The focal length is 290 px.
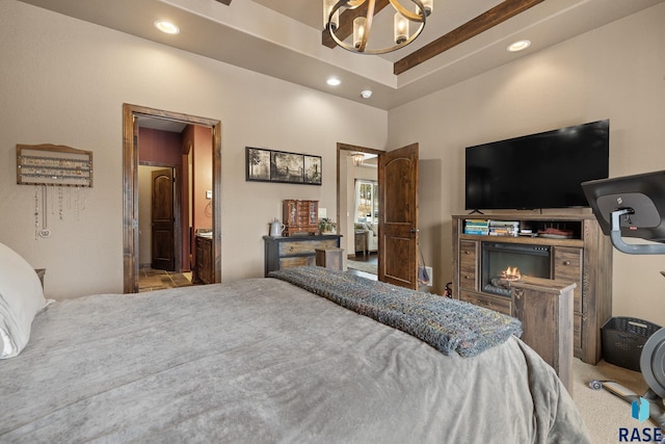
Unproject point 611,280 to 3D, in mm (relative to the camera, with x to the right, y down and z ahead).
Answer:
(2502, 522, 2633)

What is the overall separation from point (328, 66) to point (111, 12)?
2.03m

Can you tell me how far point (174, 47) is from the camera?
3035 mm

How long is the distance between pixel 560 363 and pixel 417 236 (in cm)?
260

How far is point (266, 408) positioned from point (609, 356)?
3034mm

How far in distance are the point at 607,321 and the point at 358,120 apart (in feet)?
12.1

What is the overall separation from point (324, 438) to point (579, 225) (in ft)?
10.2

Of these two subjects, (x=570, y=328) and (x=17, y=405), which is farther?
(x=570, y=328)

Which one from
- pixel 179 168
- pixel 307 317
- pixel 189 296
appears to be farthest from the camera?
pixel 179 168

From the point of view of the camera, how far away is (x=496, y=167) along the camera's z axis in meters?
3.29

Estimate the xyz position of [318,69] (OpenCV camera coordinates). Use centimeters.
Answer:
(-16, -178, 343)

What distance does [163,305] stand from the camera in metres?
1.50

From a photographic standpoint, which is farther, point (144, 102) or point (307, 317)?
point (144, 102)

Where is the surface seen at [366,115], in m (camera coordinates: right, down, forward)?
(0.53, -1.66, 4.59)

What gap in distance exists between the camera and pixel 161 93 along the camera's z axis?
2.99m

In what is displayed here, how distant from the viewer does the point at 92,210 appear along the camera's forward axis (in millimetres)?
2701

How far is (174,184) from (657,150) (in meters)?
6.72

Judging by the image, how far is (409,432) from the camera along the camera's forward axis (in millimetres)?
764

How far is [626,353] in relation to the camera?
7.58 feet

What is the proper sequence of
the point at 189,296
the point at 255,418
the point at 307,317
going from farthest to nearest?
the point at 189,296, the point at 307,317, the point at 255,418

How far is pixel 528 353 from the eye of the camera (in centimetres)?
115

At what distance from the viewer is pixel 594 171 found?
259cm

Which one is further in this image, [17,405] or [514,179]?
[514,179]
